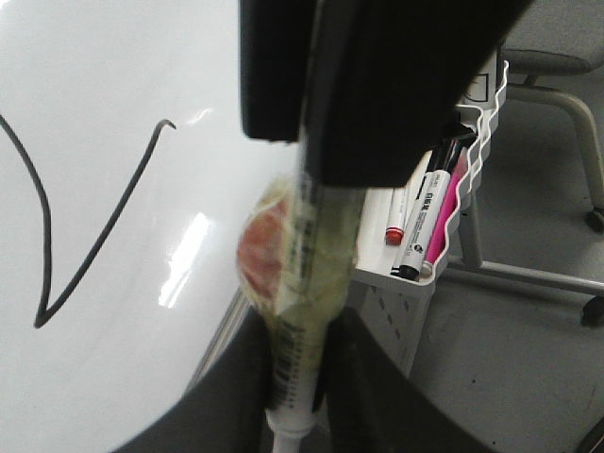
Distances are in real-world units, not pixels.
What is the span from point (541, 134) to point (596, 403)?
680 millimetres

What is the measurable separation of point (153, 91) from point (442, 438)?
0.208m

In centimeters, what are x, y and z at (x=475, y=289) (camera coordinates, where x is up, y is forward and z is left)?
(-18.8, 108.1, -39.9)

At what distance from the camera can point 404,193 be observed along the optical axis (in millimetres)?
419

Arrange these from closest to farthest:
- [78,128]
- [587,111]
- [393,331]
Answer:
1. [78,128]
2. [393,331]
3. [587,111]

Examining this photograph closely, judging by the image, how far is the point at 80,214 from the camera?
199 millimetres

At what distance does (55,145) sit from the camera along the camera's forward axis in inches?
7.96

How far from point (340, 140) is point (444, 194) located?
1.151 ft

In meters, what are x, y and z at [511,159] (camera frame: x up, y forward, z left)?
(0.129, 1.239, -0.554)

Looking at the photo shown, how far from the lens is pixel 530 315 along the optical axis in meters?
1.010

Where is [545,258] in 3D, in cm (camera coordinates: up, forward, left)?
(-11.4, 105.7, -54.6)

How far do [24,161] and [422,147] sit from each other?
0.187 m

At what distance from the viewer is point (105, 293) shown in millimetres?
194

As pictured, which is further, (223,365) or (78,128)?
(78,128)

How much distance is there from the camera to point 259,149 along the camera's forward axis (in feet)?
0.797

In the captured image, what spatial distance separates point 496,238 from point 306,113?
115.0cm

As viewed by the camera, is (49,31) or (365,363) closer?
(365,363)

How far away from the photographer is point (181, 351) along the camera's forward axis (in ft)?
0.654

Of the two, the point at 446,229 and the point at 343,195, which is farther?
the point at 446,229

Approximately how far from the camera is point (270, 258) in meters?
0.091

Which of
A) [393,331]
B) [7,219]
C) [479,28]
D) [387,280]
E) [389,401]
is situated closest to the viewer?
[479,28]

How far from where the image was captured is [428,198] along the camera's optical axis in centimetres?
39.4

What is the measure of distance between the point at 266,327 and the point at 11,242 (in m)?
0.141
